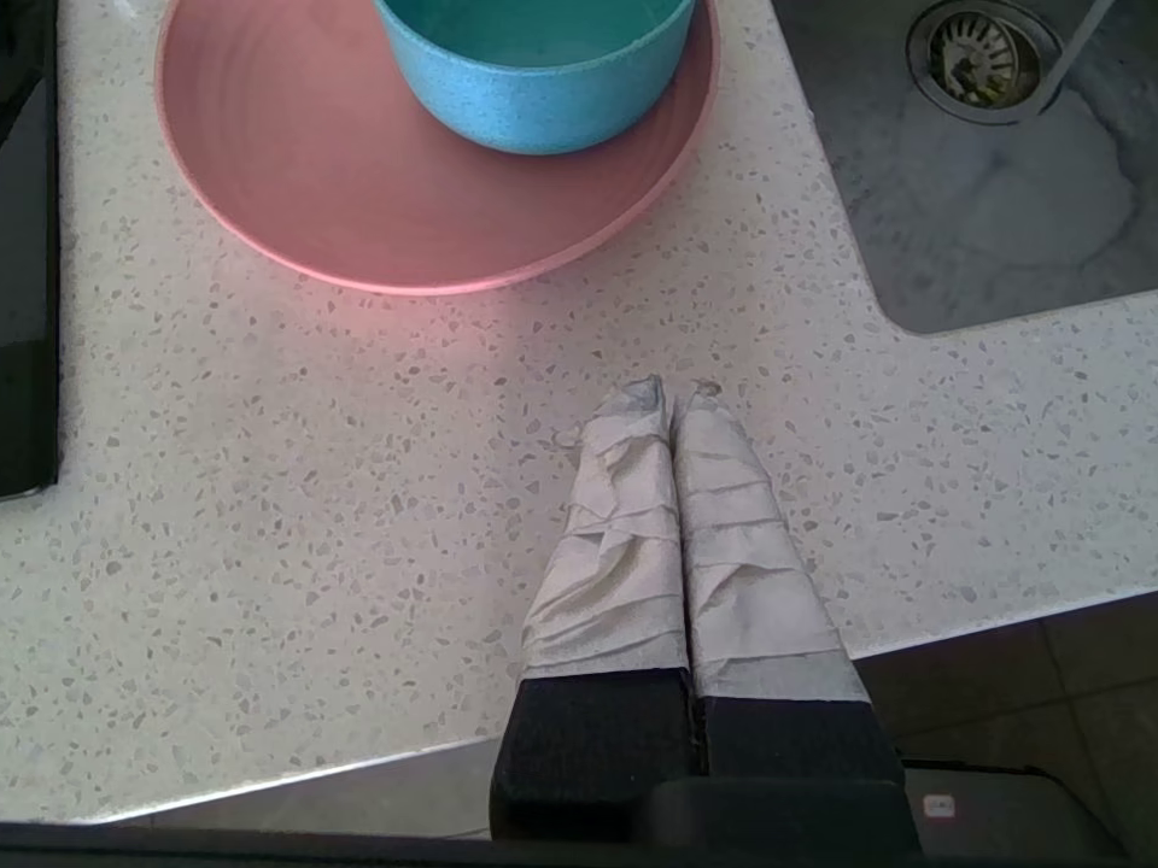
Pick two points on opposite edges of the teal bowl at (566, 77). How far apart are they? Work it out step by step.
Real span ≈ 9.4 cm
Edges: (404, 77), (671, 77)
Span in pixels = 671 - 404 = 267 px
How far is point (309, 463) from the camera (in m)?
0.271
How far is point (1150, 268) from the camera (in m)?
0.300
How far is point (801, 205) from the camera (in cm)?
30.4
